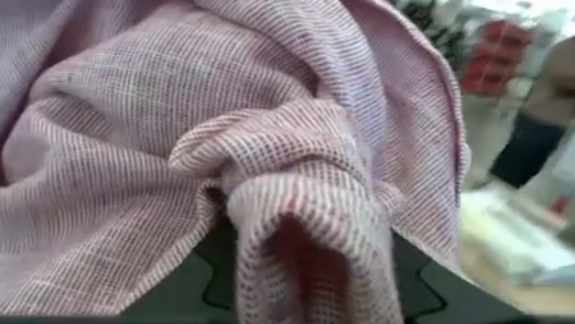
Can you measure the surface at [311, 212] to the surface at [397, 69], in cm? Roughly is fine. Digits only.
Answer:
7
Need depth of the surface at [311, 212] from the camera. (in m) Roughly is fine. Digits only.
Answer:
0.07
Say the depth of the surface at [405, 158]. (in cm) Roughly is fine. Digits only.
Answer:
13
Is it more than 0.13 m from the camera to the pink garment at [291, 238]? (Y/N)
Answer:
N
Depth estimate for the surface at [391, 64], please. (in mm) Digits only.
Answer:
130
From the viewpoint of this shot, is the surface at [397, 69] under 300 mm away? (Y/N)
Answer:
Y
